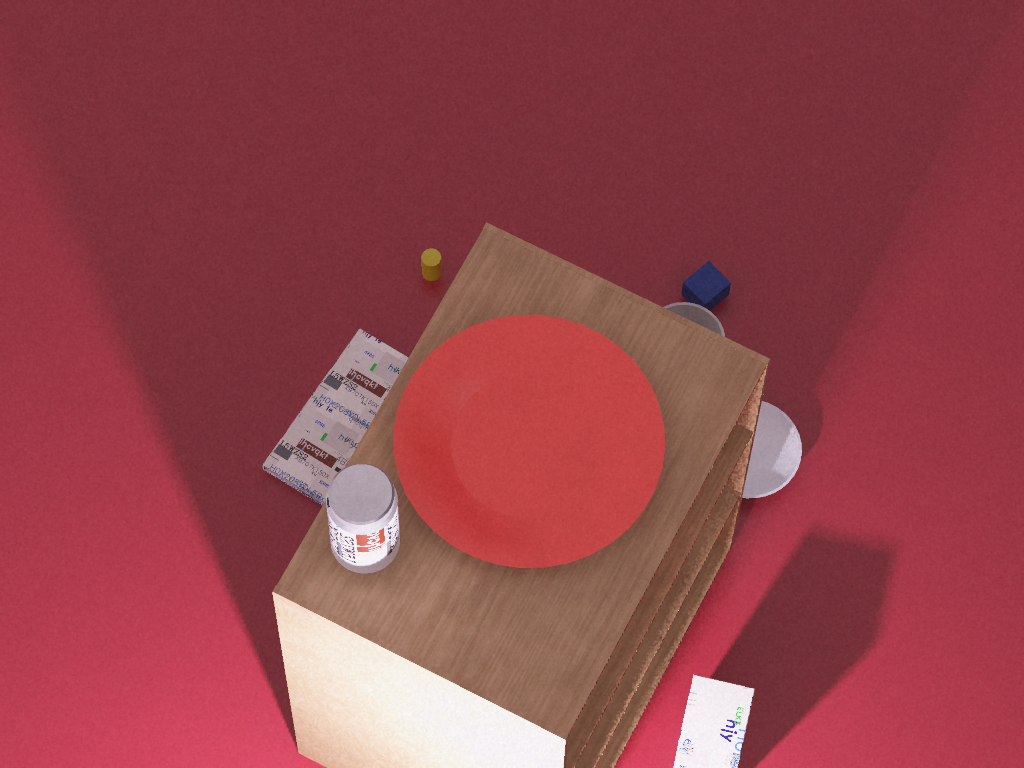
**Quick check: how far is pixel (330, 1) from pixel (478, 724) (metres)? Leave out the unit.**
1.07

**Quick check: how far is the plate at (529, 441) from the box at (713, 724) (metres)? Leave out the unit.**
0.45

**Quick check: how far is the cylinder at (431, 264) from pixel (678, 303) (metres)? Leave out the unit.**
0.28

**Quick check: how far is the block at (706, 287) from pixel (176, 67) (metres)? Leave out the unit.**
0.65

**Quick check: how far is pixel (385, 738) from pixel (297, 695) (metres)? Leave out the unit.**
0.10

**depth of the block at (706, 287)
Report lengths in metres. Leave out the unit.**
3.81

**Which sits closer to the camera, the cylinder at (431, 264) or the plate at (529, 441), in this frame?**
plate

